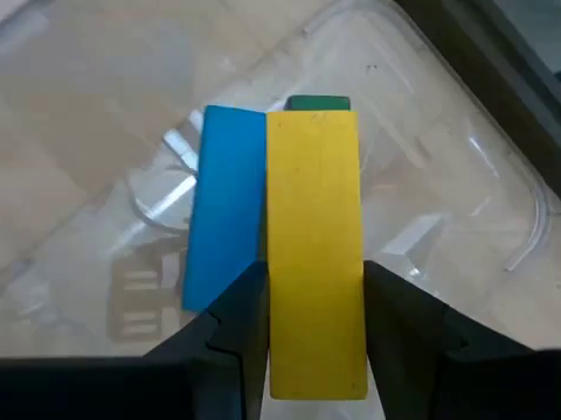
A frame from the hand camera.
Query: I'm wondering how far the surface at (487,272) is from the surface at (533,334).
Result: 3.8cm
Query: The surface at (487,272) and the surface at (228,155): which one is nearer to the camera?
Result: The surface at (228,155) sits closer.
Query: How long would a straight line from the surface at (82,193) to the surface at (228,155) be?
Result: Straight line: 6.2cm.
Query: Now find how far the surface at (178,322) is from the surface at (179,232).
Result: Estimated: 3.6cm.
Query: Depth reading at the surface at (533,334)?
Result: The surface at (533,334) sits about 17.6cm away.
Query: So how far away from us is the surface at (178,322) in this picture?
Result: Approximately 15.3cm.
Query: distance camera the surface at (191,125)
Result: Around 15.7cm.
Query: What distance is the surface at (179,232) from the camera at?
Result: The depth is 15.4cm.
